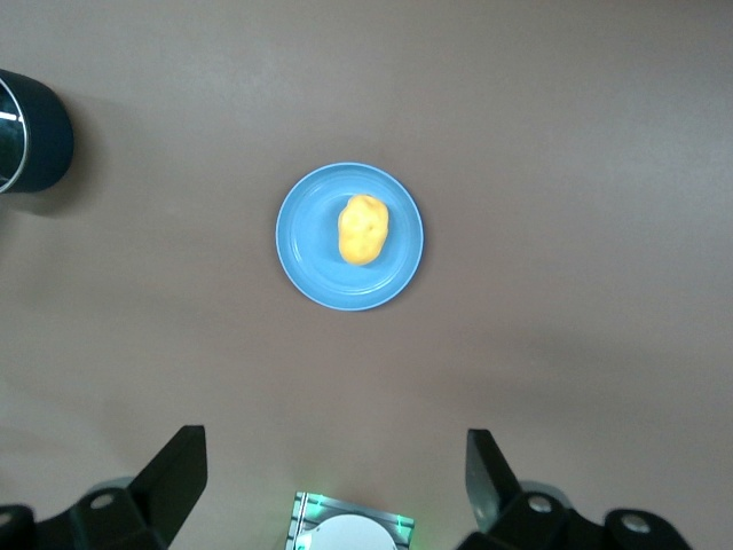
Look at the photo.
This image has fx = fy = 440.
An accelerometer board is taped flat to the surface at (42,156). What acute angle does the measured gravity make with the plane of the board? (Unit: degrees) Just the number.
2
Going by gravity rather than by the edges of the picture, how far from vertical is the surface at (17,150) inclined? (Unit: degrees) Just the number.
88
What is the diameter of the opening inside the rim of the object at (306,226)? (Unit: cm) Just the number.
19
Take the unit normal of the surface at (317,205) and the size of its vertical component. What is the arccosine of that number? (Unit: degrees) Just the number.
9
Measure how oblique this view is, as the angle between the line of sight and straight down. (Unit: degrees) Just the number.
13
